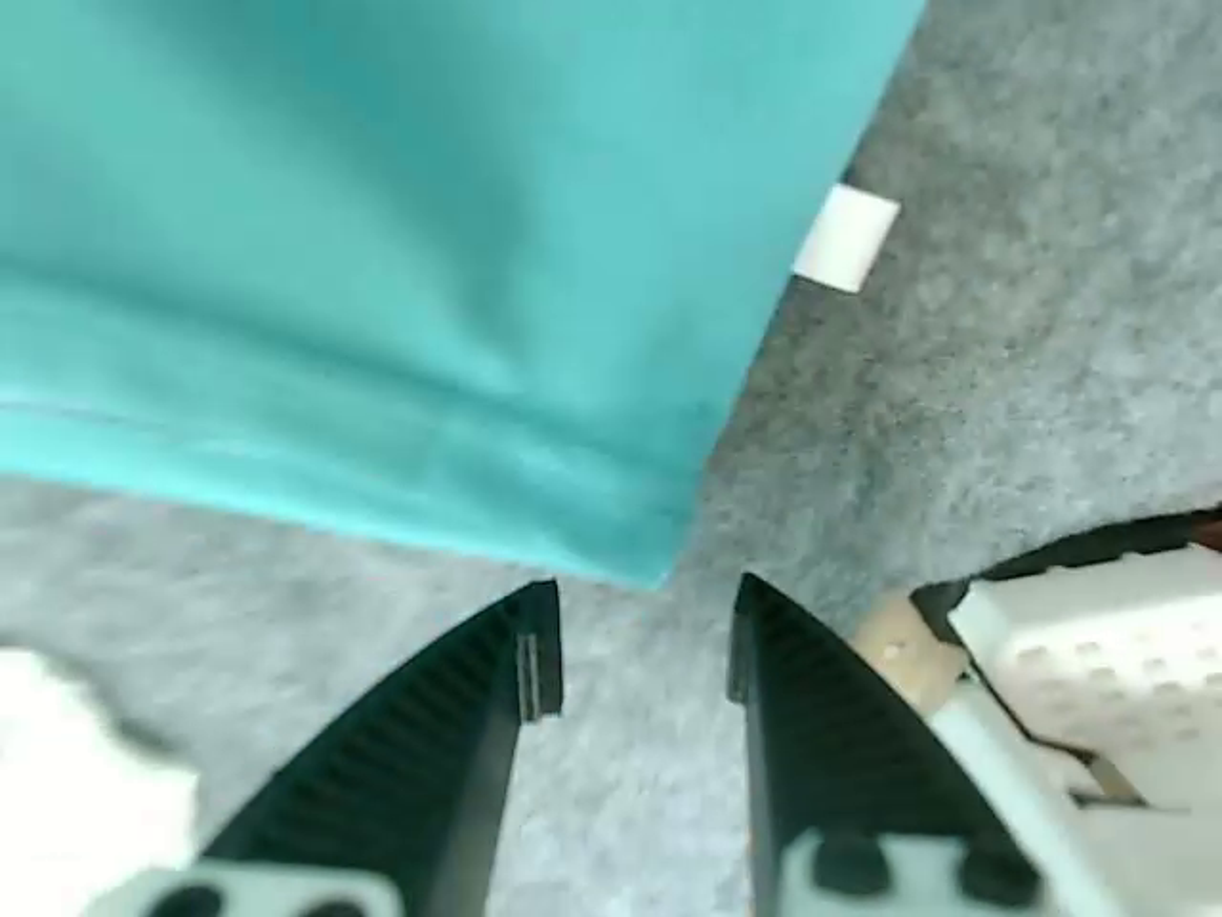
### Could you estimate how far the small white tag is from the camera in mm?
131 millimetres.

### For a two-finger grasp, how wide is the small white tag in mm?
11 millimetres.

